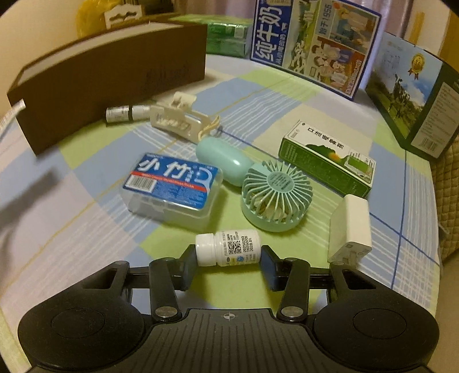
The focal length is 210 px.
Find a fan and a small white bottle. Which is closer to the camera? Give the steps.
Fan: at (276, 190), depth ≈ 17.2 cm
Small white bottle: at (227, 248), depth ≈ 12.8 cm
Depths: 12.8 < 17.2
Closer to the camera: small white bottle
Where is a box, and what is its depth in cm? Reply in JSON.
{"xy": [321, 42], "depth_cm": 34.0}
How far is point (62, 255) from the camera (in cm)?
14.5
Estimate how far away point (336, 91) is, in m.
0.400
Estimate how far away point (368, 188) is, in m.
0.196
